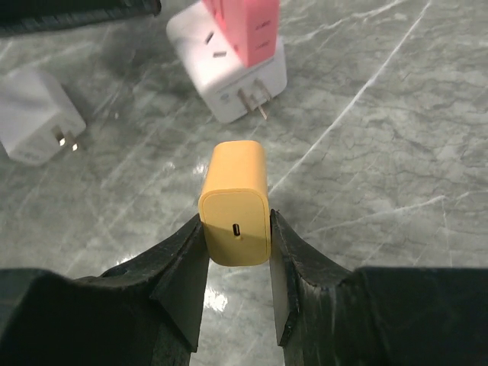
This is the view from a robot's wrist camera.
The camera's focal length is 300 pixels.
Who's farther from the camera here, the white cube socket adapter at pixel <232, 89> or the yellow plug at pixel <232, 203>?
Answer:
the white cube socket adapter
how long is the yellow plug at pixel <232, 203> actually, not in the image
I need it in centimeters.
Answer:
5.8 cm
Let me know the depth of the pink plug at pixel <248, 22>. I need it in centimeters.
Answer:
12.6 cm
What width must the gripper clear to close on the yellow plug at pixel <232, 203> in centimeters?
Answer:
2.7 cm
What's the distance between the pink plug at pixel <248, 22> and the white cube socket adapter at pixel <232, 89> in centimeters?
Answer:
6.0 cm
